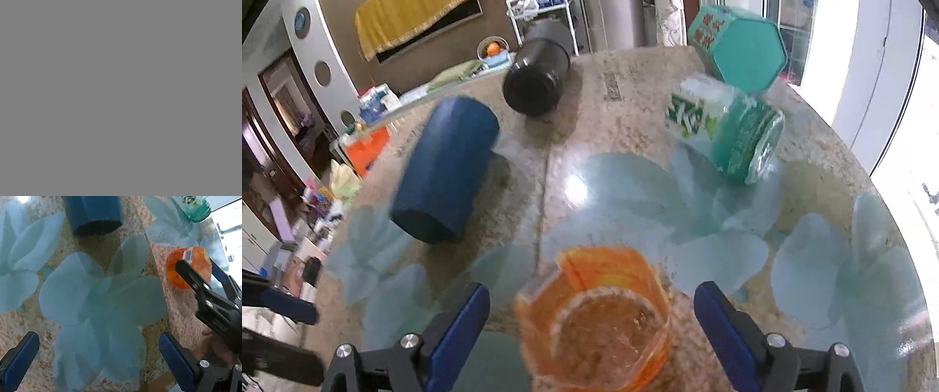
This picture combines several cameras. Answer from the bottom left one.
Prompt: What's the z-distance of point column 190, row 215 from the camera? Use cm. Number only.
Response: 25.0

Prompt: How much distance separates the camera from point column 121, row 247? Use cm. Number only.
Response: 19.2

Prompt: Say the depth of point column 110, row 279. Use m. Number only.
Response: 0.184

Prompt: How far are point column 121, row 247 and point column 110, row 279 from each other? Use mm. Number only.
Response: 48

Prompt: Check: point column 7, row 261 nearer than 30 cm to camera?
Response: Yes

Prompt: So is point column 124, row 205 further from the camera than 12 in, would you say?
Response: No

